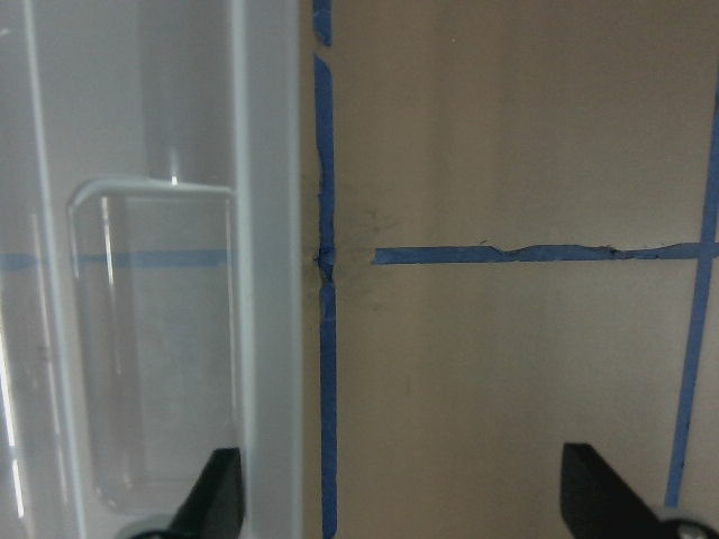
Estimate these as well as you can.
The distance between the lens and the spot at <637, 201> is 13 inches.
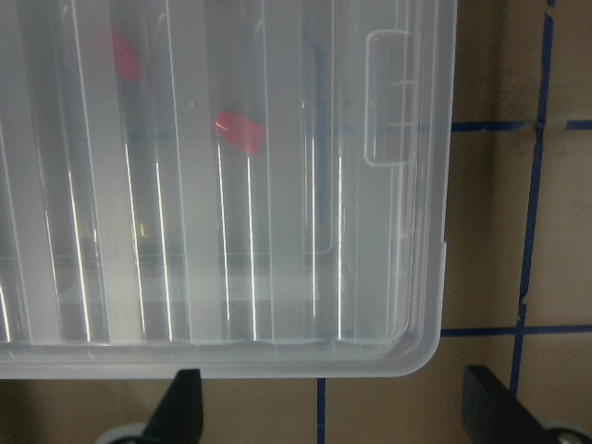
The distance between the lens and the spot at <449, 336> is 20 inches.
